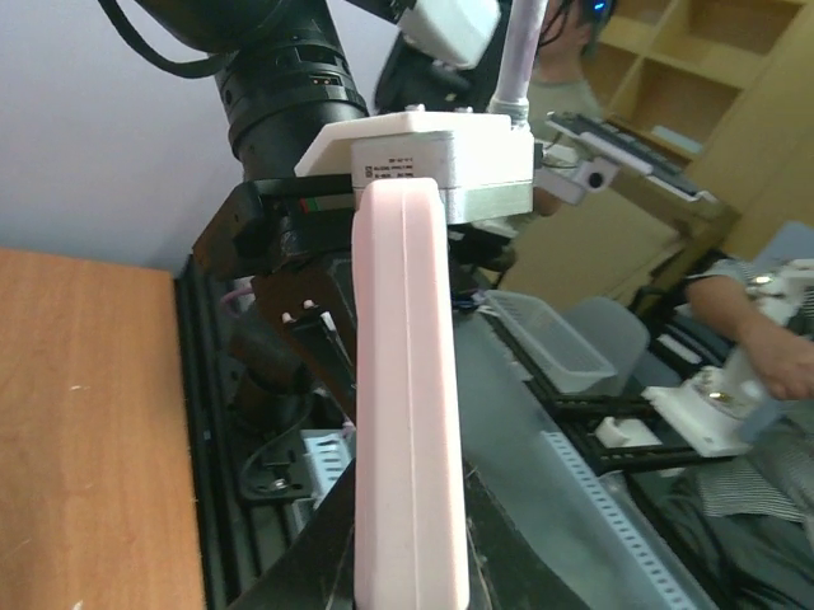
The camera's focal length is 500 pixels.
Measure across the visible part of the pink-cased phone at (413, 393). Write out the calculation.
Real size ≈ 1.5 cm
Edge pixels: (357, 394), (455, 393)
Size in pixels = √((455 - 357)² + (394 - 393)²) = 98 px
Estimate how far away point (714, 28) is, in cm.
323.2
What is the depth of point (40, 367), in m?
0.459
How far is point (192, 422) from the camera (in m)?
0.485
